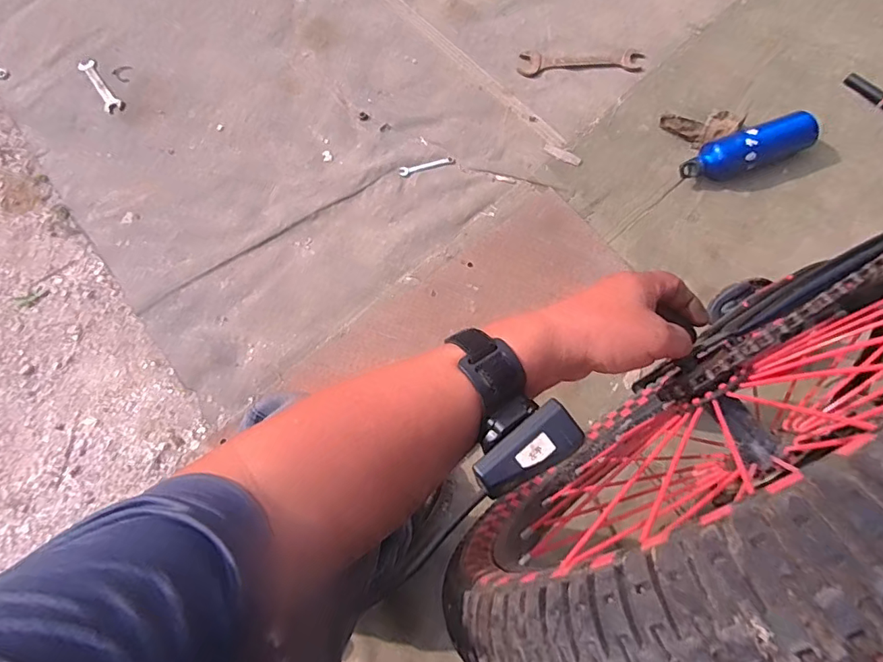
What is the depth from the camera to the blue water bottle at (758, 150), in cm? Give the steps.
Edge pixels: (679, 173), (819, 123)
Physical size across the line of sight ≈ 27.7 cm
Size in the image = √((819 - 679)² + (173 - 123)²) = 149 px
Focal length ≈ 480 px
Depth = focal length × physical size / size in the image = 480 × 27.7 / 149 = 89.2 cm
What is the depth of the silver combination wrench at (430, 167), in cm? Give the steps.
Edge pixels: (397, 173), (455, 161)
Physical size across the line of sight ≈ 11.7 cm
Size in the image = √((455 - 397)² + (173 - 161)²) = 59 px
Depth = focal length × physical size / size in the image = 480 × 11.7 / 59 = 95.2 cm
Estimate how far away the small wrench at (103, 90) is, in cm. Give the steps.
Edge pixels: (82, 61), (117, 112)
Physical size across the line of sight ≈ 13.5 cm
Size in the image = √((117 - 82)² + (112 - 61)²) = 62 px
Depth = focal length × physical size / size in the image = 480 × 13.5 / 62 = 104.5 cm
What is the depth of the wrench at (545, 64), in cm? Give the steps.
Edge pixels: (517, 67), (643, 65)
Physical size across the line of sight ≈ 26.7 cm
Size in the image = √((643 - 517)² + (67 - 65)²) = 126 px
Depth = focal length × physical size / size in the image = 480 × 26.7 / 126 = 101.7 cm
